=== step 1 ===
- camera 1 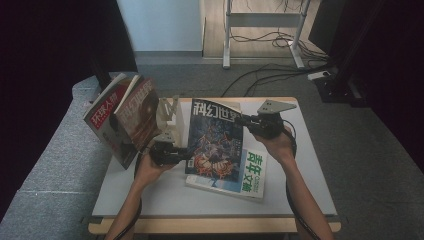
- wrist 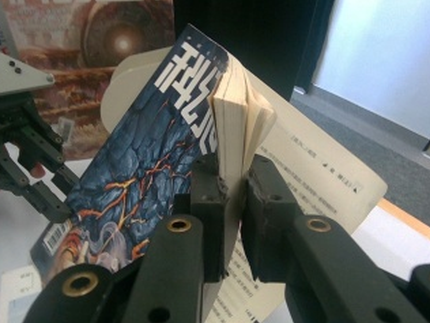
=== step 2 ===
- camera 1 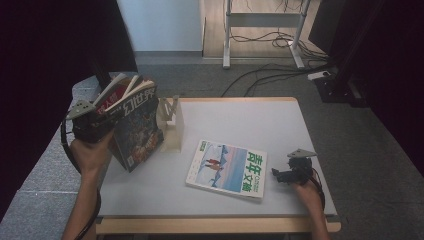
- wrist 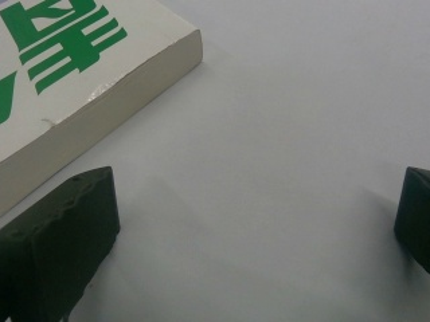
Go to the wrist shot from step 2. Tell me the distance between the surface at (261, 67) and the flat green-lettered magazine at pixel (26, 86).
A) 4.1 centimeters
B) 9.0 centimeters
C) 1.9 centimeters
B

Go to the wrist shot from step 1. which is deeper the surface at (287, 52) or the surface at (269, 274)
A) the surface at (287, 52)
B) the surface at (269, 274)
A

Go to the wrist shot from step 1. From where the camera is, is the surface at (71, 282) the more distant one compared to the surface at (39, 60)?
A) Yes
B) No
B

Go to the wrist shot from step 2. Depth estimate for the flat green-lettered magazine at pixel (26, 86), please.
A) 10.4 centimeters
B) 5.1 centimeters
A

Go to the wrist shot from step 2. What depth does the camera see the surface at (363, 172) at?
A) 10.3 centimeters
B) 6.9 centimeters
A

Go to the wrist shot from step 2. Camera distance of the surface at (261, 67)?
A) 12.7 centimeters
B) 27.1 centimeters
A

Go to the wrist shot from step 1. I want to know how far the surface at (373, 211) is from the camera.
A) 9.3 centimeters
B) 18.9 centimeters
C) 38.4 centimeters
C

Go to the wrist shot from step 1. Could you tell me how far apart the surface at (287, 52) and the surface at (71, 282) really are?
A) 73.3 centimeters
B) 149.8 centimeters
B

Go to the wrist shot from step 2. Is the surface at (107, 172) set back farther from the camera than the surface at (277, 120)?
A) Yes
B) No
B

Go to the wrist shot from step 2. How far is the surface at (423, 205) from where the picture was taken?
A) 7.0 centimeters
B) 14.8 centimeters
A

